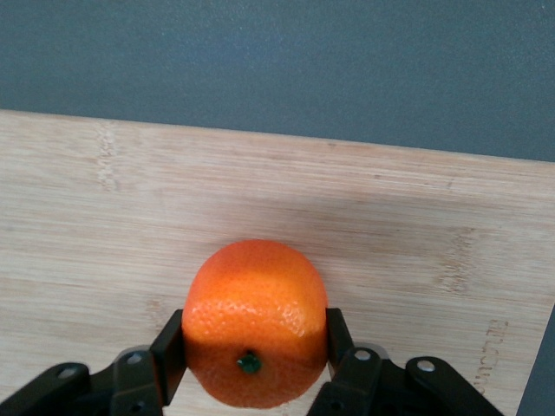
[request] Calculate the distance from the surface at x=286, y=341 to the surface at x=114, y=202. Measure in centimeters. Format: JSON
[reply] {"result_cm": 11.3}
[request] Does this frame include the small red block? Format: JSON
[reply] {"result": false}
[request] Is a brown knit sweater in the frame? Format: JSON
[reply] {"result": false}
